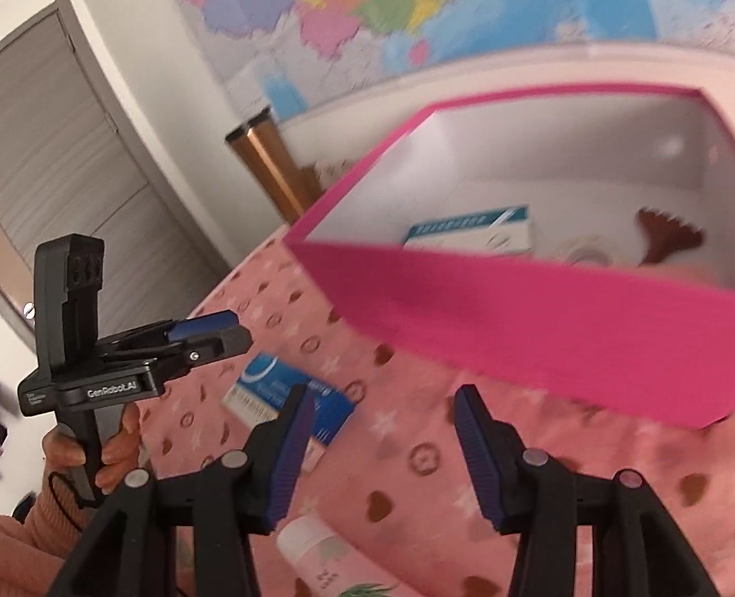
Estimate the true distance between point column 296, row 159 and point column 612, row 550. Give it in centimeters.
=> about 72.1 cm
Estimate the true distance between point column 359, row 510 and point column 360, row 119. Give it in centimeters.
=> about 49.6 cm
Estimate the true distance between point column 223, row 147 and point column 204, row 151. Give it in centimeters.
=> about 15.6 cm
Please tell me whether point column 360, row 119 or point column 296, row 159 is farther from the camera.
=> point column 296, row 159
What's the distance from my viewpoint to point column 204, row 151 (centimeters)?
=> about 94.2 cm
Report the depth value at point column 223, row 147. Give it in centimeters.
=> about 84.5 cm
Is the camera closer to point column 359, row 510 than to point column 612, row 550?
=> no
